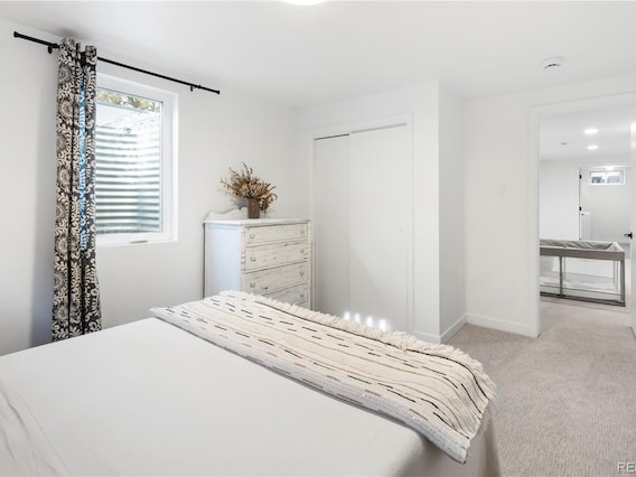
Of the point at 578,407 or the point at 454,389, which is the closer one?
the point at 454,389

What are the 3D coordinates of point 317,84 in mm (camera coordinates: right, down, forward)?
(-1, -1415, 3293)

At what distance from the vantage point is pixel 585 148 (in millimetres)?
6746

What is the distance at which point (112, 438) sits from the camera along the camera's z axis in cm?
98

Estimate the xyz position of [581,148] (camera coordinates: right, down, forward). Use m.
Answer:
(5.11, -1.75, 6.74)

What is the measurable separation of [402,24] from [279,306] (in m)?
1.86

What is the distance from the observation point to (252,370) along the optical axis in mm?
1344

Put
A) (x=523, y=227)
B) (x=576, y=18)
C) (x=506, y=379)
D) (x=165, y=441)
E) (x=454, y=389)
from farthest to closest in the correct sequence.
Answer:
(x=523, y=227) → (x=506, y=379) → (x=576, y=18) → (x=454, y=389) → (x=165, y=441)

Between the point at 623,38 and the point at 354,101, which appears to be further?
the point at 354,101

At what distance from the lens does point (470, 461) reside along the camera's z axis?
3.66 feet

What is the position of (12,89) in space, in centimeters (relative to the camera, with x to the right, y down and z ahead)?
(-184, -91, 224)

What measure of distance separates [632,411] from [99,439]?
9.07 feet

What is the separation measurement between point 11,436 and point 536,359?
3246mm

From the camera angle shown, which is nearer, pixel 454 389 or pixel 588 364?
pixel 454 389

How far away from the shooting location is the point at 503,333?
11.5 ft

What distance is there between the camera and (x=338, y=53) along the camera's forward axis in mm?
2619

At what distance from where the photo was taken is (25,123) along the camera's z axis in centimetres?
229

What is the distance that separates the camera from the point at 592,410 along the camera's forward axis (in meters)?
2.12

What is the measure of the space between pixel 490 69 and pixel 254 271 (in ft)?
8.32

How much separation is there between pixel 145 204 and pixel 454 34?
8.58 ft

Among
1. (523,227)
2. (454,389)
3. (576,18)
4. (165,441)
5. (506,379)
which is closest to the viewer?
(165,441)

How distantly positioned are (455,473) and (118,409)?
1.03 meters

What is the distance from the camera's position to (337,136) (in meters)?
3.85
